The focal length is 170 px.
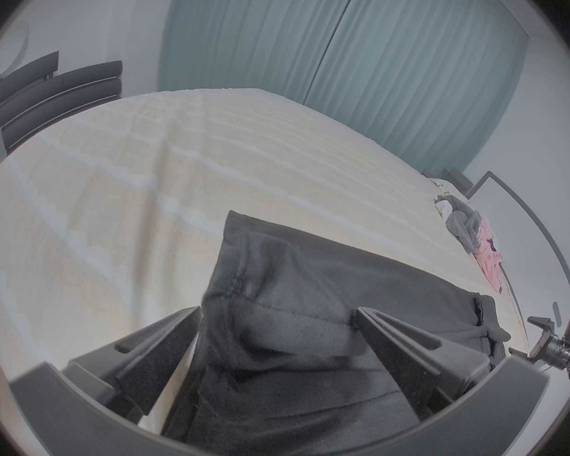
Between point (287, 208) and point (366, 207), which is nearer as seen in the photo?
point (287, 208)

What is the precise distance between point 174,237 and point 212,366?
87mm

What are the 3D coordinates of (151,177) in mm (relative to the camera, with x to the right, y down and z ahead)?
(-126, -49, 129)

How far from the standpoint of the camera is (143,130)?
17.6cm

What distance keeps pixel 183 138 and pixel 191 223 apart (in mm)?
156

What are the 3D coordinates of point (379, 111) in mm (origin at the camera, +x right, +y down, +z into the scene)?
(779, -959, 1112)

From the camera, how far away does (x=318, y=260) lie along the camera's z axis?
129 millimetres

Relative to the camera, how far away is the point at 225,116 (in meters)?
0.31

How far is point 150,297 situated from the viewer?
76 millimetres

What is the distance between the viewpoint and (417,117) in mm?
1037

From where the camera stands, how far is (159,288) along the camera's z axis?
0.266 ft

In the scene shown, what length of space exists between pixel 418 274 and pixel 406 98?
5.241ft

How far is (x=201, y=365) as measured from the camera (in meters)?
0.06

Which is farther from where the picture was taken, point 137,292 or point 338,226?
point 338,226

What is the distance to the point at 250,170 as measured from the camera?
0.20 metres

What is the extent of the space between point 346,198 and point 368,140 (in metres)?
0.93

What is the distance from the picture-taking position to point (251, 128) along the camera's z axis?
0.30m

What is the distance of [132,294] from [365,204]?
0.933 feet

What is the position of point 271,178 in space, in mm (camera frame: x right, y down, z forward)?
(-16, -60, 198)

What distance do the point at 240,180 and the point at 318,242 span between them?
10.5cm

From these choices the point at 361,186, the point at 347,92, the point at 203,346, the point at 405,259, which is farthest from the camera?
the point at 347,92

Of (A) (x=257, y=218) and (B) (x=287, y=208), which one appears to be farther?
(B) (x=287, y=208)

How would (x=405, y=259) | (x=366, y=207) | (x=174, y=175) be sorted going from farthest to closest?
(x=366, y=207)
(x=405, y=259)
(x=174, y=175)
